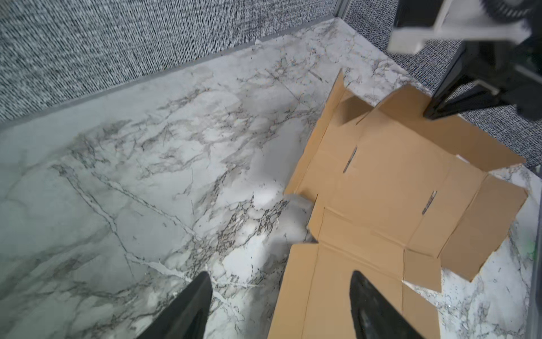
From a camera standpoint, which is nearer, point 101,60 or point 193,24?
point 101,60

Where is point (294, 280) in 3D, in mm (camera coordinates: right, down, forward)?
(19, 116, 219)

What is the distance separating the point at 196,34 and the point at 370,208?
17.28 inches

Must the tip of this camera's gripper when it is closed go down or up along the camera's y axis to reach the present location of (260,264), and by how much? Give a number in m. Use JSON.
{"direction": "down", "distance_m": 0.060}

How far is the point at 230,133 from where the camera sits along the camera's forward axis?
31.9cm

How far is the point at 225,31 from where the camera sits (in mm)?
411

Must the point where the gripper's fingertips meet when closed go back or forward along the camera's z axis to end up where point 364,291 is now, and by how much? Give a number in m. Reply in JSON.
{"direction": "back", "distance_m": 0.017}

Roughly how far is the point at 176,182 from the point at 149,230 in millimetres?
65

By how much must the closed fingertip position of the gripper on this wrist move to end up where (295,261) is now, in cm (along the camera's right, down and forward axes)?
(2.3, 5.0, 13.4)

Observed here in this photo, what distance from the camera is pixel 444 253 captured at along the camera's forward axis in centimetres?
28.9

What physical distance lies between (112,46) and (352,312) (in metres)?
0.44

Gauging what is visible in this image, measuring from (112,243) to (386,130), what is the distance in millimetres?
366

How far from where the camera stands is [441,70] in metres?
0.54

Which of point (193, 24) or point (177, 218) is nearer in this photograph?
point (177, 218)

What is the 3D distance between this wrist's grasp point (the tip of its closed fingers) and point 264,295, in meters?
0.16

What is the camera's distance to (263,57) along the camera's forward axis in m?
0.43

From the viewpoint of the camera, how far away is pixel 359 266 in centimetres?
26.5

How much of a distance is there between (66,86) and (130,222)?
0.24 metres

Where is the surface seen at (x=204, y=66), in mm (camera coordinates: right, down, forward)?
(-143, -195, 373)

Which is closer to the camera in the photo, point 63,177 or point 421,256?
point 63,177

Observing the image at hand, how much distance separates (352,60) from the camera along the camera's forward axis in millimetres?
508

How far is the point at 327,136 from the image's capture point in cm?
26.2

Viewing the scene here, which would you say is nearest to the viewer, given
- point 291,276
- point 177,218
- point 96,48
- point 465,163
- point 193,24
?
point 291,276

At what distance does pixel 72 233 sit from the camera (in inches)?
8.40

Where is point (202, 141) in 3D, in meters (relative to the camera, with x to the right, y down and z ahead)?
(-0.119, -0.046, 0.302)

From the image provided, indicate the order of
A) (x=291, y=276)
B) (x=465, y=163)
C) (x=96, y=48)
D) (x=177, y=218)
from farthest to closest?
(x=96, y=48) > (x=465, y=163) > (x=177, y=218) > (x=291, y=276)

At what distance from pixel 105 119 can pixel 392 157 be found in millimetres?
421
